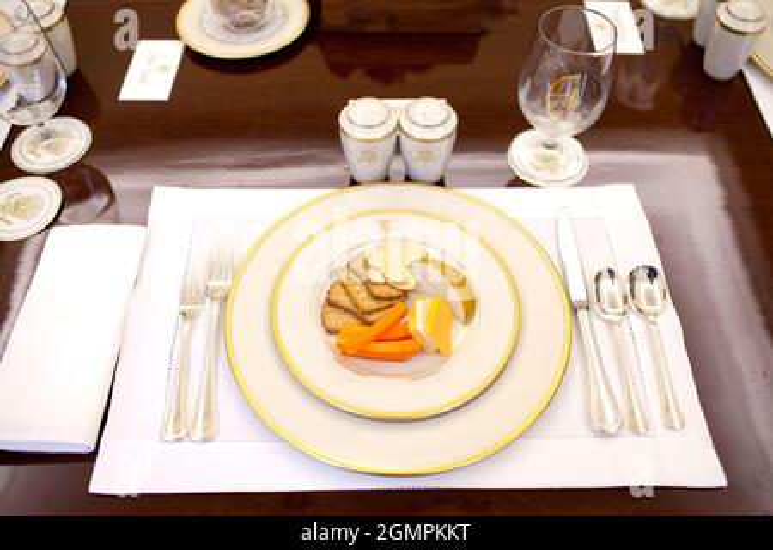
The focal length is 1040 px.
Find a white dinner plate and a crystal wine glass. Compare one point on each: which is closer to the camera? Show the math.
White dinner plate: pixel (387, 435), depth: about 82.7 cm
Crystal wine glass: pixel (562, 93), depth: about 103.6 cm
Compare the depths: 82.7 < 103.6
Closer to the camera: white dinner plate
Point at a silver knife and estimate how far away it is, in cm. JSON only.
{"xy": [581, 306], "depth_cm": 91.2}
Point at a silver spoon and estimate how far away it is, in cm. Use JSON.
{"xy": [617, 315], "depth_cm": 90.5}
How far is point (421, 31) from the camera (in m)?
1.185
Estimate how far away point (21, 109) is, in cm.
103.5
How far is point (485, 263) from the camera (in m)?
0.923
